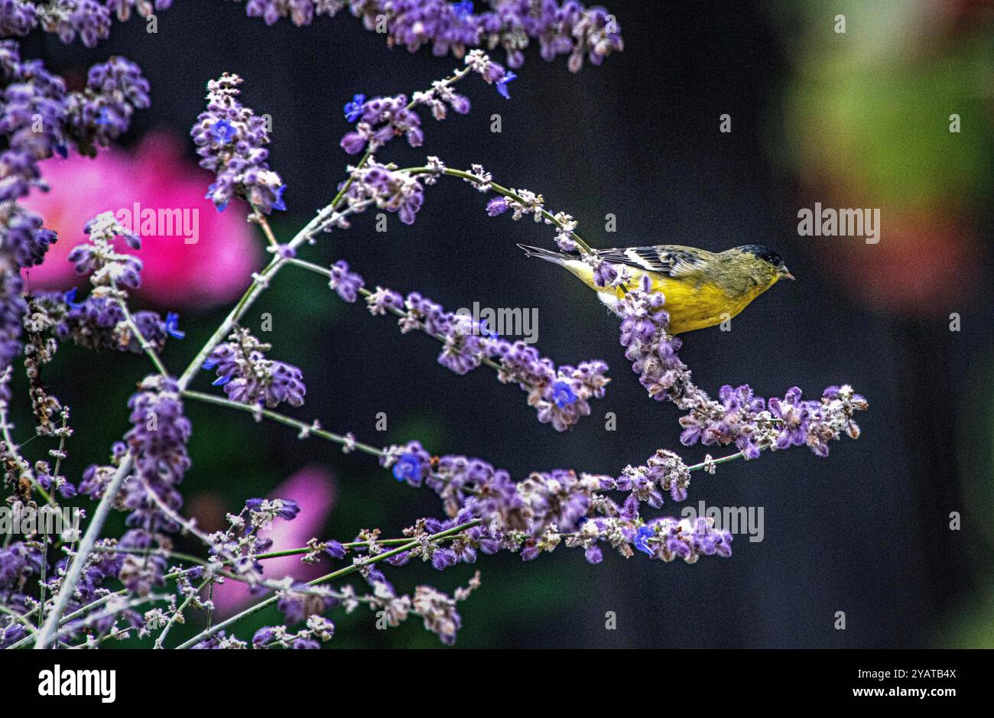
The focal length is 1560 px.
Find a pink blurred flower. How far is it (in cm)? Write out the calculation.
Location: (167, 215)
Edge pixels: (42, 173), (257, 264)
Apparent span = sqrt((257 - 42)^2 + (264 - 173)^2) = 233 px
Actual span: about 10.8 cm
Distance from the camera = focal length * actual span / apparent span = 1560 * 10.8 / 233 = 72.3 cm
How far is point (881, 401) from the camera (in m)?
0.836
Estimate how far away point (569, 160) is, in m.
0.821
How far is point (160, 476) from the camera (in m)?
0.428
